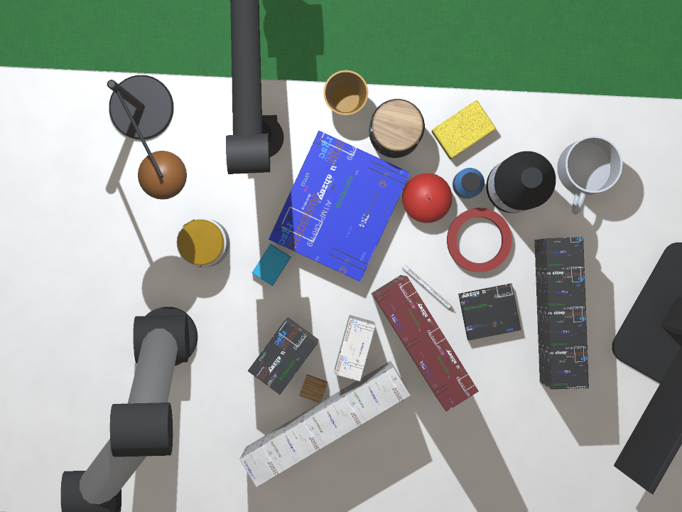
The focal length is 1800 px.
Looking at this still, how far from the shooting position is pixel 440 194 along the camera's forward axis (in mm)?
2894

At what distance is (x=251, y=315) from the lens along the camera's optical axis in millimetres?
2965

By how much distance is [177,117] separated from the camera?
296.7cm

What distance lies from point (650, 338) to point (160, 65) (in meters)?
1.371

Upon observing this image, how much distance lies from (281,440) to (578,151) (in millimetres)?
691

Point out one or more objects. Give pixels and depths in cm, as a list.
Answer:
- cup (345, 92): 296.2 cm
- jar (396, 128): 282.3 cm

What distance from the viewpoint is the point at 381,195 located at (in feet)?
9.528

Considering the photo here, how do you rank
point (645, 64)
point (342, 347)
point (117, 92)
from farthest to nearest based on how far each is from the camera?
point (645, 64), point (342, 347), point (117, 92)

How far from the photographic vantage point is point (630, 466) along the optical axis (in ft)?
8.922

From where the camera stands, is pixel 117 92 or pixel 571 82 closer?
pixel 117 92

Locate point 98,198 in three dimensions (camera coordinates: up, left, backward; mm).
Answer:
(96, 400, -2966)

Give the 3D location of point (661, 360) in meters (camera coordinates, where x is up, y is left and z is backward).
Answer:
(-0.171, -0.527, -2.954)

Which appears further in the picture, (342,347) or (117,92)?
(342,347)

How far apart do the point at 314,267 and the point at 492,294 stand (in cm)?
29.7

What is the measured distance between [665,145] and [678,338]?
318 mm

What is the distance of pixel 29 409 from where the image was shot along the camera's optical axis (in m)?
2.965

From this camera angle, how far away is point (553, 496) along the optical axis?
2963mm

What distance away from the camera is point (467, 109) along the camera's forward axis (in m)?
2.925
